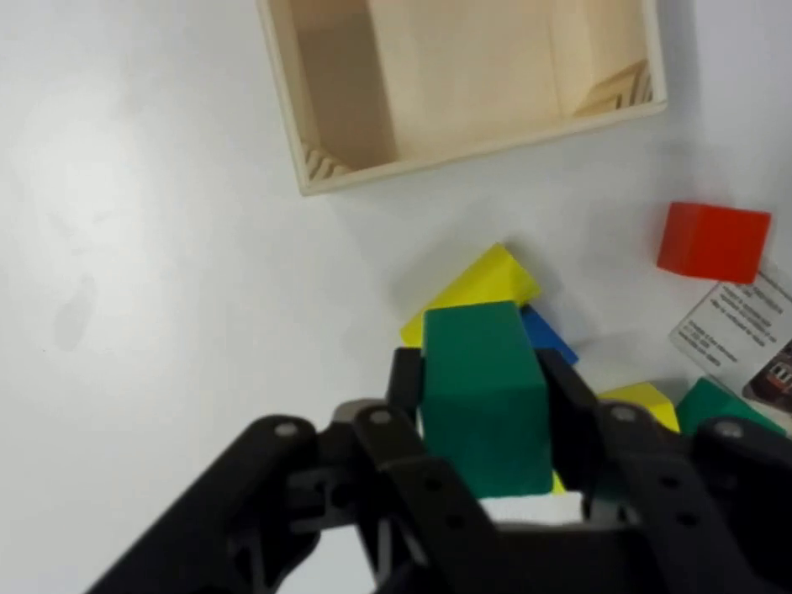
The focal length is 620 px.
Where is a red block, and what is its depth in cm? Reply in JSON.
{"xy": [726, 243], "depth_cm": 25.0}
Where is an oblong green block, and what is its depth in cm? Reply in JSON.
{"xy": [486, 421], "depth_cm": 14.6}
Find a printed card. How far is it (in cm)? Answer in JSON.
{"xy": [756, 324], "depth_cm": 28.3}
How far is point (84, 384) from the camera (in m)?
0.313
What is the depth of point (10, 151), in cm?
29.1
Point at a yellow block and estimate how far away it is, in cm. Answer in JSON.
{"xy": [473, 290], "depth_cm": 26.5}
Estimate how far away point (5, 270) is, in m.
0.303
